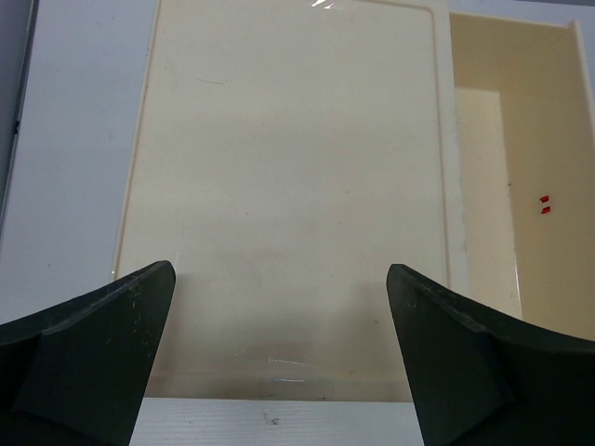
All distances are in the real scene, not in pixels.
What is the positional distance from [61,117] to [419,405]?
47.1 centimetres

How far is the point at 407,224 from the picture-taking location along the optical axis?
18.3 cm

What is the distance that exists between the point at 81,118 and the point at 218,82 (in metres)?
0.31

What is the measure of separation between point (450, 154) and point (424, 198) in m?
0.03

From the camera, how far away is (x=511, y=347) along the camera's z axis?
0.223 ft

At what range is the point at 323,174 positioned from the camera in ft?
0.61

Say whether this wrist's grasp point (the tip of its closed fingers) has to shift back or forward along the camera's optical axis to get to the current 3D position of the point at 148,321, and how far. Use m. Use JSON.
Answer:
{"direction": "back", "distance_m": 0.026}

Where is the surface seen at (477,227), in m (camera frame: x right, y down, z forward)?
(0.133, -0.001, 0.261)

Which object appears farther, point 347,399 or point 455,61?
point 455,61

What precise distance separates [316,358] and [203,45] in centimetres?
17.2

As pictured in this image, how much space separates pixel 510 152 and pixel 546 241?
0.08m

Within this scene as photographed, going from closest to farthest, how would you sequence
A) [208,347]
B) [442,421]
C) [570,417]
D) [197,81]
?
1. [570,417]
2. [442,421]
3. [208,347]
4. [197,81]

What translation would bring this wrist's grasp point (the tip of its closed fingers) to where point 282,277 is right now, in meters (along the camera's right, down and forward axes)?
(0.000, 0.006, 0.022)

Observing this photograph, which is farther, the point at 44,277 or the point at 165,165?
the point at 44,277

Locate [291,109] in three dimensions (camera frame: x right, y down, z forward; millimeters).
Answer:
(-1, -64, 193)

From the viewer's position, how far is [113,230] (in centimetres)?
39.5

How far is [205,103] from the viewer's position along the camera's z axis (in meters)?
0.19

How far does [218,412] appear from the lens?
1.196ft

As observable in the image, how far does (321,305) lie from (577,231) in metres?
0.17

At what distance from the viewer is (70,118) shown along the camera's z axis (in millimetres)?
418

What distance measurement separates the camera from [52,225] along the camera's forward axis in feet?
1.28

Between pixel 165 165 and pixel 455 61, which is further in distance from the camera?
pixel 455 61

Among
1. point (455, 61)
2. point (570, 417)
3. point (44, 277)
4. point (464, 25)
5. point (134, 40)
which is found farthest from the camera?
point (134, 40)

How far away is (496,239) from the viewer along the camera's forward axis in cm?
26.2

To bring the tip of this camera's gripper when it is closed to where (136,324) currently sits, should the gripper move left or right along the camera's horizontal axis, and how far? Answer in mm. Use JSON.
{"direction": "left", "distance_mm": 44}

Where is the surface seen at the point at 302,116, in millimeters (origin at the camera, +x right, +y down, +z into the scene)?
(5, -59, 193)

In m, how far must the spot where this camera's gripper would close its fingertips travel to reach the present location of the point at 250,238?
0.03
